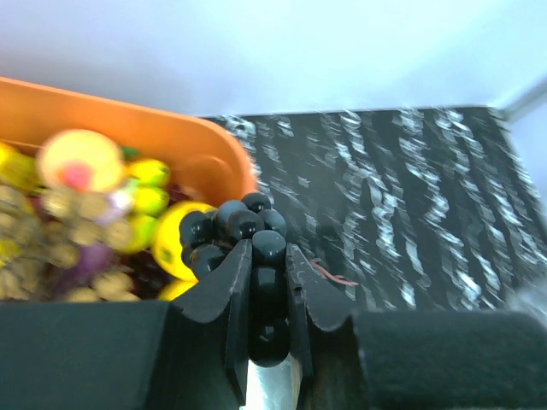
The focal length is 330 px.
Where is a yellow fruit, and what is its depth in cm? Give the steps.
Position in the image: (152, 171)
Endpoints: (148, 159), (148, 184)
Apparent size = 184 - 159 = 25 px
Actual size: about 2.7 cm
Distance from the camera = focal length * actual size / apparent size = 330 * 2.7 / 25 = 35.6 cm
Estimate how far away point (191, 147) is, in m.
0.370
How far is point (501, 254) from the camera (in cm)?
60.1
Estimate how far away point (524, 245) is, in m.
0.623
